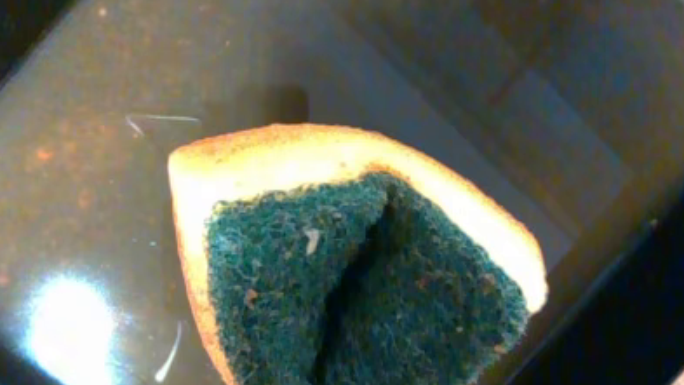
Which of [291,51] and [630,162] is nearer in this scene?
[291,51]

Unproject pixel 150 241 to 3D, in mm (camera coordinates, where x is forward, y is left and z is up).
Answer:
(159, 55, -14)

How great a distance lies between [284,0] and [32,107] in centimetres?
7.5

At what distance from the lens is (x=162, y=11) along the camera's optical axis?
15.1 centimetres

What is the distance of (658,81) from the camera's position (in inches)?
6.95

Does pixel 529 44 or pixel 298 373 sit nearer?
pixel 298 373

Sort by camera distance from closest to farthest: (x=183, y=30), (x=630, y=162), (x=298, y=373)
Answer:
1. (x=298, y=373)
2. (x=183, y=30)
3. (x=630, y=162)

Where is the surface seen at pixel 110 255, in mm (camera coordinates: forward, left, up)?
(158, 66, -18)

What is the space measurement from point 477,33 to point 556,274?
7.7 cm

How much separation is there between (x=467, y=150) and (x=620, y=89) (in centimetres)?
5.0

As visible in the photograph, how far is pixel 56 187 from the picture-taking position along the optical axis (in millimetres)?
153

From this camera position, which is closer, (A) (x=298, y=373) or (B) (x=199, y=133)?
(A) (x=298, y=373)

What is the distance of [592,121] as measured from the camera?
17.5cm

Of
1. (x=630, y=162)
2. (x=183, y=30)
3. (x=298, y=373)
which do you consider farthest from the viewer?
(x=630, y=162)

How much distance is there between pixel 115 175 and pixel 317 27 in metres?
0.070

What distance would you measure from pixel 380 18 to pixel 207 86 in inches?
2.06

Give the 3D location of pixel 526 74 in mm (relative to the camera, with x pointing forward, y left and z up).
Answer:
(170, -54, 35)

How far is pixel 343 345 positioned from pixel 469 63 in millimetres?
112

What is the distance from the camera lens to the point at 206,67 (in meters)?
0.155

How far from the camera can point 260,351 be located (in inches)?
2.75

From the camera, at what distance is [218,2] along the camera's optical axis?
15.3cm

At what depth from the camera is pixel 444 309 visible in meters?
0.075

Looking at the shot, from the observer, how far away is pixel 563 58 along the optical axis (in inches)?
6.73
